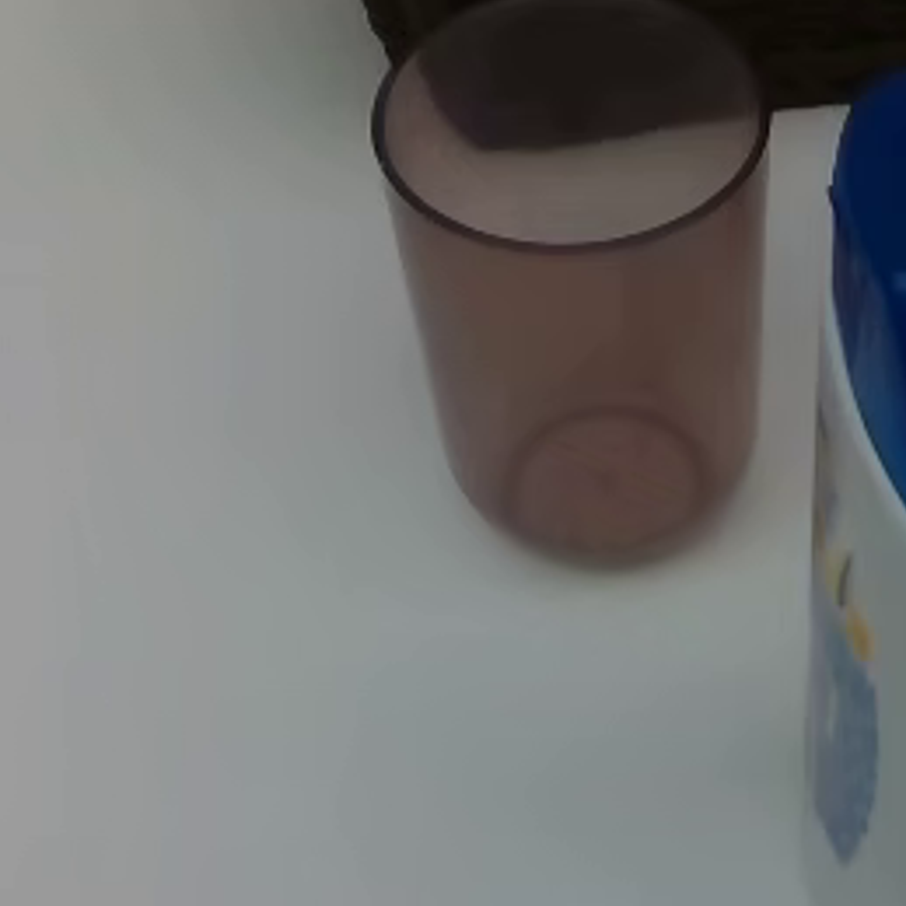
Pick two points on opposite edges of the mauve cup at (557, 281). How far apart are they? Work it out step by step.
Physical span ≈ 6.3 cm
Opposite edges: (418, 314), (762, 233)
Span in pixels = √((762 − 418)² + (314 − 233)²) = 353 px
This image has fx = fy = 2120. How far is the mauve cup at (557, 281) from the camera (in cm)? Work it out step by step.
Depth = focal length × physical span / span in pixels = 2120 × 6.3 / 353 = 37.8 cm
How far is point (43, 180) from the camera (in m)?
0.50
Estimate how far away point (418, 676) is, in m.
0.42
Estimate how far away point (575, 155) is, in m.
0.41
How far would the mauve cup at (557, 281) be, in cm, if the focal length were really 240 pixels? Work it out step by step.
Depth = focal length × physical span / span in pixels = 240 × 6.3 / 353 = 4.3 cm
